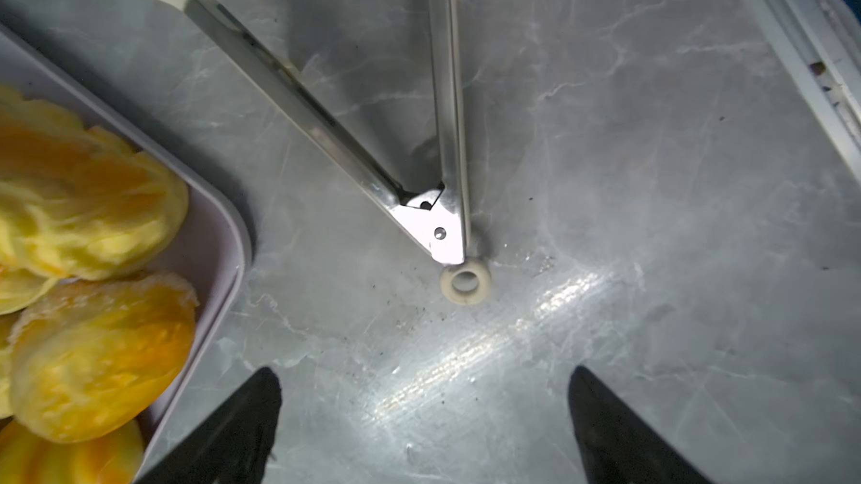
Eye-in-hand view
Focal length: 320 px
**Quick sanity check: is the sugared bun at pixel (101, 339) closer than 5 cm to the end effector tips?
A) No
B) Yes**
A)

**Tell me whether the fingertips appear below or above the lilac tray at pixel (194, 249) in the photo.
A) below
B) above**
A)

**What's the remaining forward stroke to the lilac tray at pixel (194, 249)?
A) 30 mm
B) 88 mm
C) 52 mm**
B)

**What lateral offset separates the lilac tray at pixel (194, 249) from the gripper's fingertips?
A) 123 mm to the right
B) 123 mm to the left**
B)

